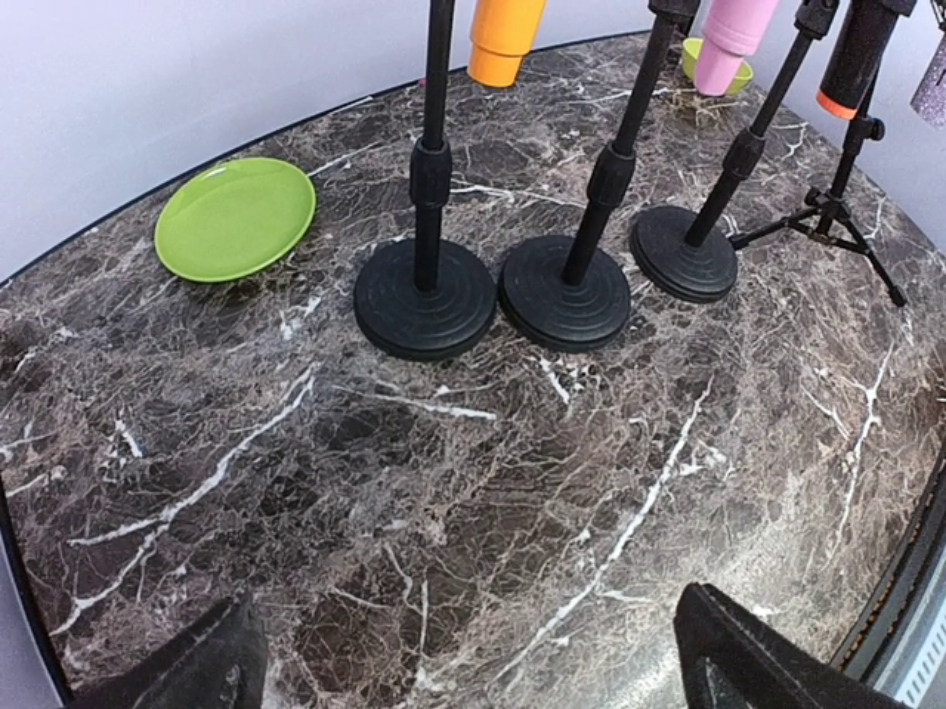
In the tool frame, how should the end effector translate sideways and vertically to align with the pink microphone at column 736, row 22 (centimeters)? right 13.5 cm, then up 16.3 cm
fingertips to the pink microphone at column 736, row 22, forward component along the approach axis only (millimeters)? 179 mm
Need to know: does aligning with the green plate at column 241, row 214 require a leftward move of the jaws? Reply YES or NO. YES
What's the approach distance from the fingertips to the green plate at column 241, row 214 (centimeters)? 36.6 cm
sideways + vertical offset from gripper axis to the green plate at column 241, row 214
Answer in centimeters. left 20.0 cm, then up 3.5 cm
